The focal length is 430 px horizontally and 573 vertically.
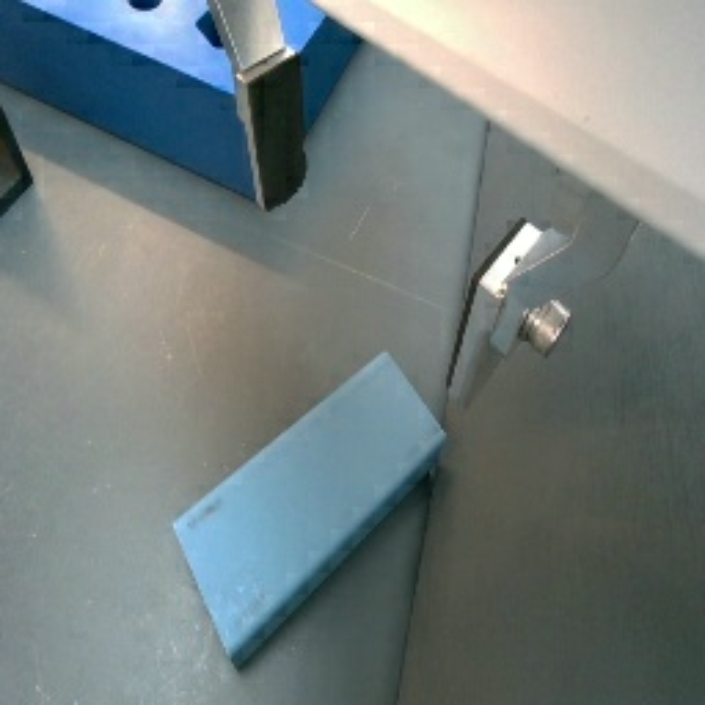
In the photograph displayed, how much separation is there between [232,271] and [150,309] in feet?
0.146

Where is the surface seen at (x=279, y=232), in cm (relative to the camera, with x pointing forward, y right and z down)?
(25.0, -3.8, -5.2)

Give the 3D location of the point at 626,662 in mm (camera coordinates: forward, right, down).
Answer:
(110, 73, 60)

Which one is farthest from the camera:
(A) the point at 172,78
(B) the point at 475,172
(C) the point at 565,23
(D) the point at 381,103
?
(D) the point at 381,103

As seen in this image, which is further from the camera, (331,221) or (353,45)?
(353,45)

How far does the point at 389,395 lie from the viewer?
18.0cm

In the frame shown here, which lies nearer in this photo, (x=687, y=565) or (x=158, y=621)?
(x=687, y=565)

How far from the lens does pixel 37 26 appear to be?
242mm

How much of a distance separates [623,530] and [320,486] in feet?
0.319

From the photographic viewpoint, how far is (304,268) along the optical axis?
0.240 meters

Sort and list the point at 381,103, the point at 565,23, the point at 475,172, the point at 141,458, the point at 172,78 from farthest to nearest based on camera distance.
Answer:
the point at 381,103, the point at 475,172, the point at 172,78, the point at 141,458, the point at 565,23

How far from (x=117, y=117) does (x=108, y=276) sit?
0.089 m

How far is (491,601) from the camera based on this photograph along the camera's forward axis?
5.57 inches

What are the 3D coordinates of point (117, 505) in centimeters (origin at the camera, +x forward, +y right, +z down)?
(17.3, -9.2, 4.7)

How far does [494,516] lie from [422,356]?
81 mm

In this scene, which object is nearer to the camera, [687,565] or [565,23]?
[565,23]

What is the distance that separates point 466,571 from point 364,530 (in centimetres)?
3.8

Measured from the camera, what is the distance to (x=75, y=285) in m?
0.218

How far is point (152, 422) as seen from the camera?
0.625ft

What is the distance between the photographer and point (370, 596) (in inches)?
6.65

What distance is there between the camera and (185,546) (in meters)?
0.145

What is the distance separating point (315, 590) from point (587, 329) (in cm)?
13.2

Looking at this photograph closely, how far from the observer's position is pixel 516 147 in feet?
0.893
